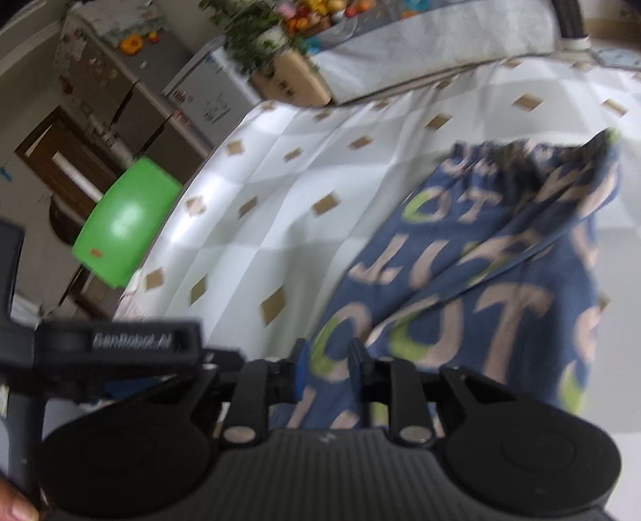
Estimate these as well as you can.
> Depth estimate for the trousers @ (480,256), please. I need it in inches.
8.9 in
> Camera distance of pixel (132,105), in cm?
143.5 cm
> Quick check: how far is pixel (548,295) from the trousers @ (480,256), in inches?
3.0 in
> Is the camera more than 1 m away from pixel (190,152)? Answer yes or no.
Yes
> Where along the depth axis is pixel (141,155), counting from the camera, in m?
1.870 m
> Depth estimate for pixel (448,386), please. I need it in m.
0.076 m
